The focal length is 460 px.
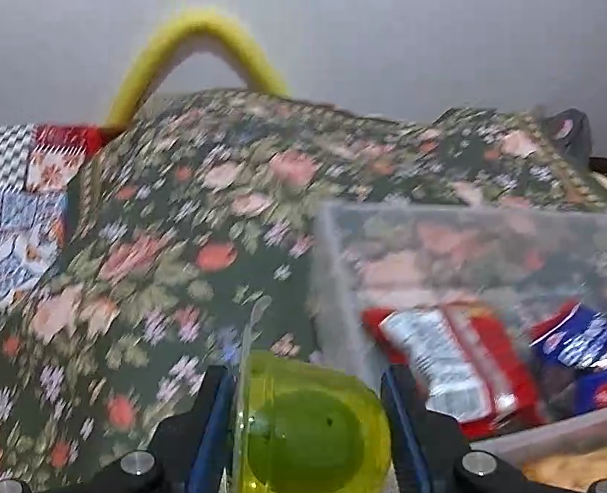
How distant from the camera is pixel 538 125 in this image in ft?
2.013

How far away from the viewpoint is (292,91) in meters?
1.398

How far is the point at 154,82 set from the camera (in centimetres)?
129.0

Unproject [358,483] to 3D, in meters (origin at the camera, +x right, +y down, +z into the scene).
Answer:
(0.013, 0.057, 0.098)

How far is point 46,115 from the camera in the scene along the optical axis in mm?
1264

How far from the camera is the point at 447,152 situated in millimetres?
560

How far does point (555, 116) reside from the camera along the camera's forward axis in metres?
1.450

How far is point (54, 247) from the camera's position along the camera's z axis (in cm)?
65.5

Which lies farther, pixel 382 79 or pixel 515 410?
pixel 382 79

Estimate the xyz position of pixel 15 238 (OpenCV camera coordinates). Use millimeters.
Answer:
(-489, -18, 657)

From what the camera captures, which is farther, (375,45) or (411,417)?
(375,45)

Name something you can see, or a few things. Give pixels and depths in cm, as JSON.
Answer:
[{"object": "blue packet", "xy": [583, 346], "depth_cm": 22.7}, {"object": "green jelly cup", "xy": [310, 449], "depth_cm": 9.6}, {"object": "red packet", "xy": [458, 368], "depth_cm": 22.8}, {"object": "floral bedspread", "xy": [178, 243], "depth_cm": 34.5}]

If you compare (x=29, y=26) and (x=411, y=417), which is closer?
(x=411, y=417)

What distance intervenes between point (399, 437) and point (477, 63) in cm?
161.1

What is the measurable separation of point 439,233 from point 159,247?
212mm

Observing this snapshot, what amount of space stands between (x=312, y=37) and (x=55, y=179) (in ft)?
2.972

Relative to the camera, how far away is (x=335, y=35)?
51.11 inches

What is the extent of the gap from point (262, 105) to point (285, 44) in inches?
30.44
